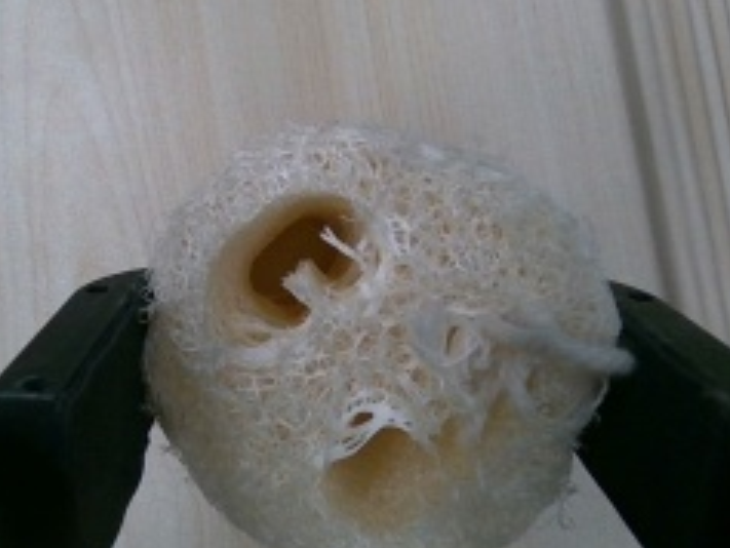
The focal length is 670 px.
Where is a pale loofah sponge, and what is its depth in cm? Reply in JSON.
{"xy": [380, 358], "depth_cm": 7.9}
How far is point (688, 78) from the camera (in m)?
0.164
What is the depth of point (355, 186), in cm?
8.1
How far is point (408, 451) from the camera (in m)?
0.082
